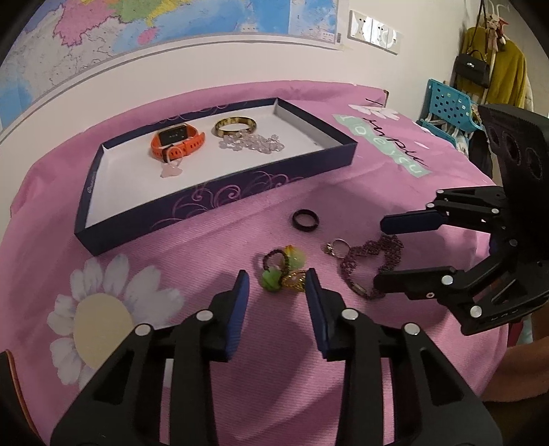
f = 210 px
Q: If I drew a straight line from the surface at x=243, y=121 to the surface at x=408, y=181, how long would it be? Use m. Answer in JSON.
A: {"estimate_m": 0.255}
Q: Where along the depth axis is the surface at x=342, y=322, counting from the camera? Use m. Answer in JSON.
A: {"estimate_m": 0.073}
Q: Measure the straight-line distance from the surface at x=400, y=208 to the surface at x=308, y=327. Use m. Answer in JSON.
A: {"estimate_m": 0.157}
